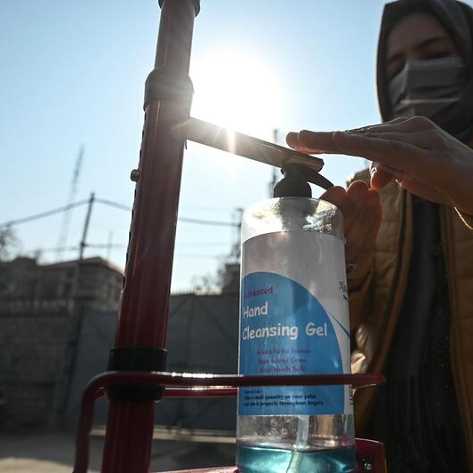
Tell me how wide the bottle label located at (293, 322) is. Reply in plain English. Roughly 3.0 in.
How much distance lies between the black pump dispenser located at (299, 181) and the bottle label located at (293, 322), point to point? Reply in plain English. I get 4.5 in.
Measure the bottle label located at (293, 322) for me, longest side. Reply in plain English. Looks like 5.1 in.
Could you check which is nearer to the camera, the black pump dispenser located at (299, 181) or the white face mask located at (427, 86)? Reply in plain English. The black pump dispenser is closer.
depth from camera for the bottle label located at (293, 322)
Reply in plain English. Estimated at 13.4 in.
